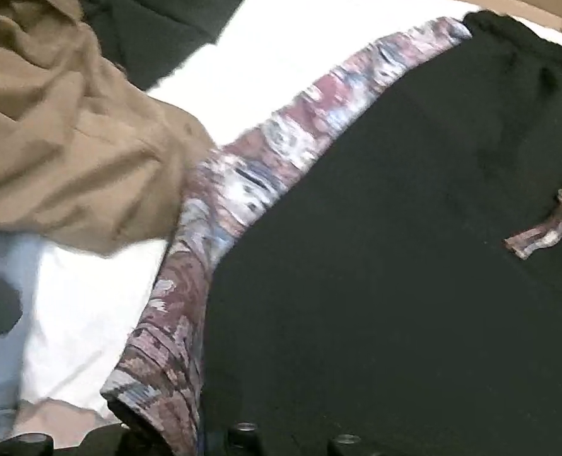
[request] what depth is pixel (x=479, y=108) at
Report lengths in centimetres.
[reply] 32.1
[request] what depth is pixel (x=38, y=79) at
Report lengths in centimetres.
[reply] 33.9
[request] what depth is pixel (x=48, y=81) at
Report lengths in centimetres.
[reply] 34.5
[request] what depth is pixel (x=151, y=278) at
Report lengths in centimetres.
[reply] 28.7
[request] what depth is pixel (x=96, y=359) at
Report lengths in centimetres.
[reply] 25.7
[request] what depth is pixel (x=386, y=225) at
Report lengths in centimetres.
[reply] 26.7
[request] So is pixel (x=223, y=410) further from the camera than 10 centimeters, would you say? True or false?
[reply] True.
